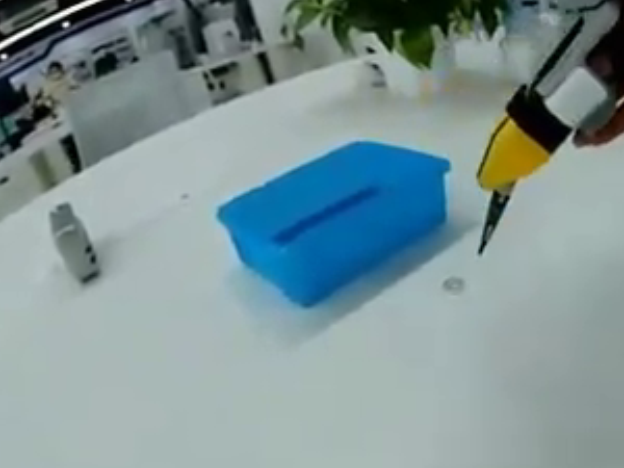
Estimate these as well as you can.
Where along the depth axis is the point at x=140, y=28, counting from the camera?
4.384 meters, roughly.

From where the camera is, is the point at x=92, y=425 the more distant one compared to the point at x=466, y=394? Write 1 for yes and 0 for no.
1

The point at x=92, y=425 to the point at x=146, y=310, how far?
0.124 meters or so.

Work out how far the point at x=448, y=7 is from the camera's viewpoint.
The point at x=448, y=7 sits about 0.613 meters away.

